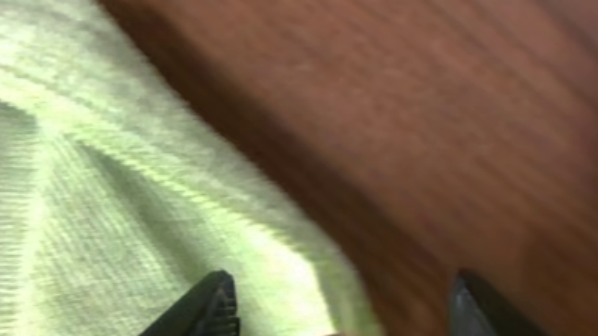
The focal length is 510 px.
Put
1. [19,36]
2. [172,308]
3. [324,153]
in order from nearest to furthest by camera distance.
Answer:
[172,308], [19,36], [324,153]

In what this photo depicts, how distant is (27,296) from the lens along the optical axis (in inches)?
5.89

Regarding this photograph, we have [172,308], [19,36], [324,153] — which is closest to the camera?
[172,308]

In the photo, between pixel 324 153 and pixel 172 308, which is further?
pixel 324 153

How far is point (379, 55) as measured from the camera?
0.17m

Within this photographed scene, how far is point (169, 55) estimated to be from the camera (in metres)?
0.17

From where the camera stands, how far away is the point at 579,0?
0.557 ft

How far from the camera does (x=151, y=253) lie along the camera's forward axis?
5.94 inches

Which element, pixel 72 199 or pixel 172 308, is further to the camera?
pixel 72 199

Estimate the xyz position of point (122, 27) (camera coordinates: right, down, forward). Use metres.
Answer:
(-0.060, -0.049, 0.175)

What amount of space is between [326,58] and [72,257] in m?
0.10

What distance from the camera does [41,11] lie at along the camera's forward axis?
145mm

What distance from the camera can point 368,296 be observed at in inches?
5.96

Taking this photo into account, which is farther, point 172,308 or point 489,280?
point 489,280

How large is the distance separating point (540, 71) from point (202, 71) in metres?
0.11

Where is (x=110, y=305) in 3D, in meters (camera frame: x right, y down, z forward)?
(-0.052, 0.038, 0.148)

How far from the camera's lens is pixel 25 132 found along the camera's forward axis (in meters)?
0.16

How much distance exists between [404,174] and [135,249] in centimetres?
8.3

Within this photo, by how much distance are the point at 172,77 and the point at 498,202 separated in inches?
4.43

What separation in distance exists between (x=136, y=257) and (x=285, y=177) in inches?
1.91

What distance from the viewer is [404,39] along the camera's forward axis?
0.17m

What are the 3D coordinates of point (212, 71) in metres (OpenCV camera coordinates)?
(-0.029, -0.033, 0.170)

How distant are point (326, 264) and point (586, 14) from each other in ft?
0.41
